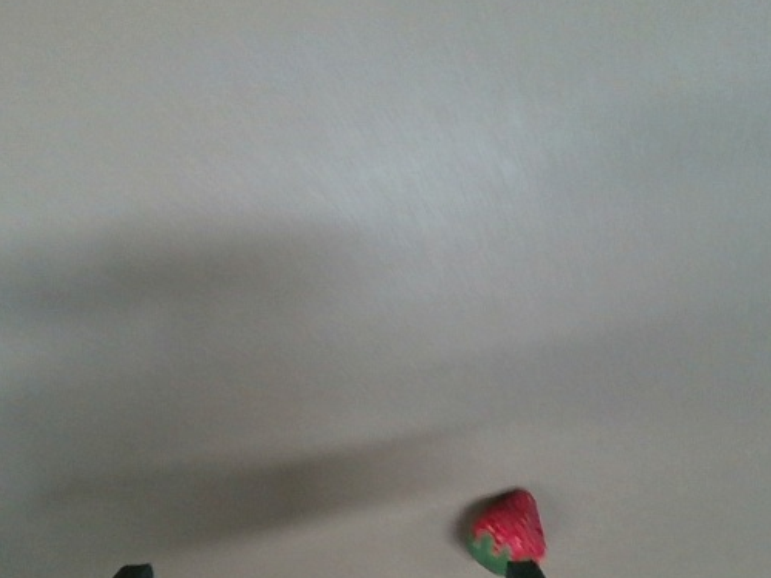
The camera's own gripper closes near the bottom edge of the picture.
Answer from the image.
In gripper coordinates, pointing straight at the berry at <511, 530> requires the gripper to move down.
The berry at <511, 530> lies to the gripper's right.
